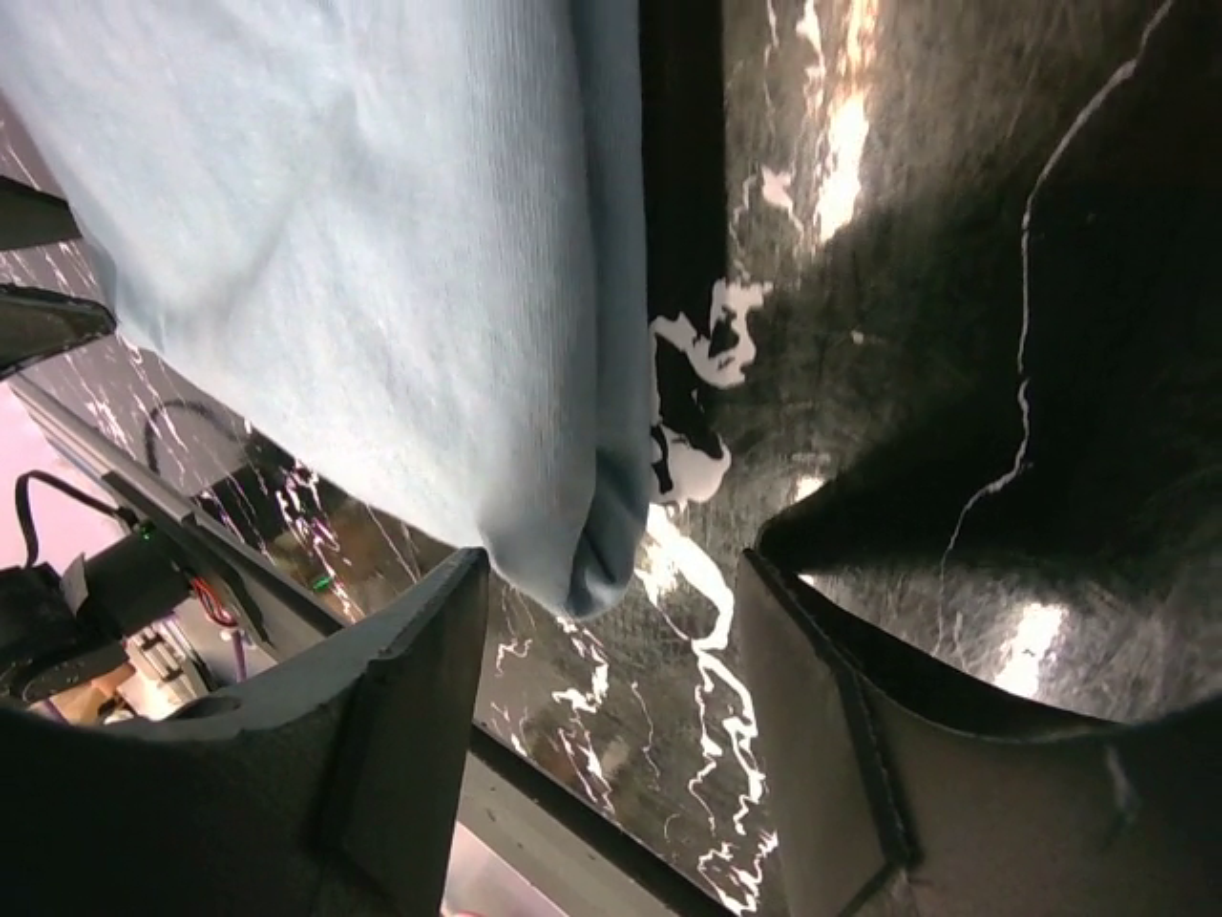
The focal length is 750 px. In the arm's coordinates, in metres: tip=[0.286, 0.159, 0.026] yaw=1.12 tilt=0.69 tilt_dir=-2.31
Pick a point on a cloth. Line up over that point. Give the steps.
Cloth: at (363, 211)
Spot straight below the gripper: (609, 564)
Offset right in the image ≈ -0.047 m
Offset up in the image ≈ 0.063 m
Image right, in the arm's axes = (cos(yaw), sin(yaw)) = (cos(1.12), sin(1.12)) = (0.436, 0.900)
Image up, in the arm's axes = (-sin(yaw), cos(yaw)) = (-0.900, 0.436)
Move = offset right × image right + offset up × image up = -0.047 × (0.436, 0.900) + 0.063 × (-0.900, 0.436) = (-0.077, -0.015) m
Target = tip + move = (0.286, 0.159) + (-0.077, -0.015) = (0.209, 0.144) m
Distance to move = √((-0.077)² + (-0.015)²) = 0.078 m
Lined up already (within 0.02 m)? 0.078 ≥ 0.02, so no
